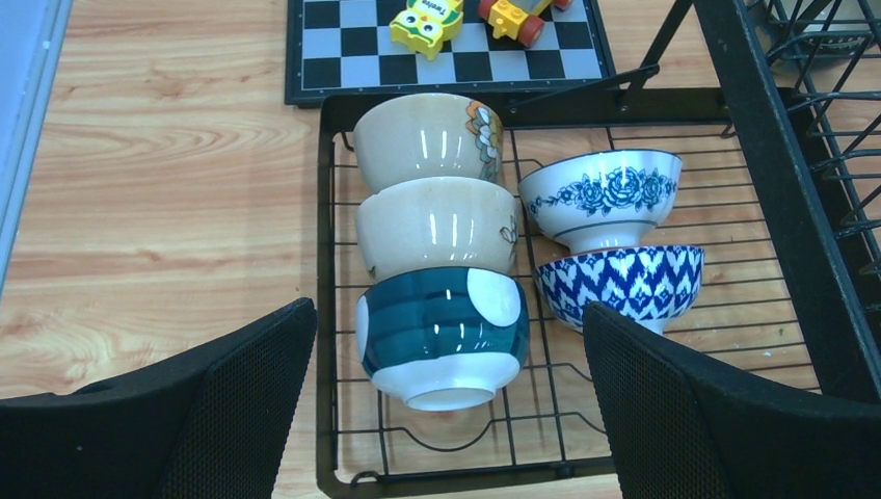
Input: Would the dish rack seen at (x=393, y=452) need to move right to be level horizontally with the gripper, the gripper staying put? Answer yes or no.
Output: yes
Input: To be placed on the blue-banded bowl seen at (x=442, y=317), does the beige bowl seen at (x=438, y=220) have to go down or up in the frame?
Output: down
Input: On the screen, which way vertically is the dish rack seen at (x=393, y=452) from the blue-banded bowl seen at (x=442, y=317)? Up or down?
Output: down
